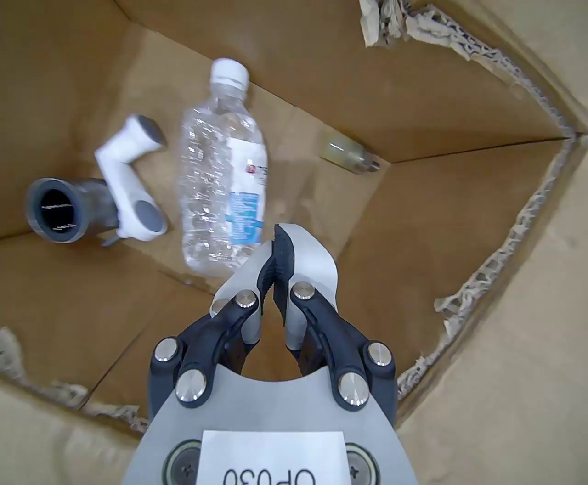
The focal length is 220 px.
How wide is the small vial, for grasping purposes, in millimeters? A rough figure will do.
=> approx. 27 mm
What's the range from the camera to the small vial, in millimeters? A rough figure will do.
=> approx. 203 mm
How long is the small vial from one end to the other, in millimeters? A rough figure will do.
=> approx. 66 mm
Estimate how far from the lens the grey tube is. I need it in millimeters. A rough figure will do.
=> approx. 171 mm
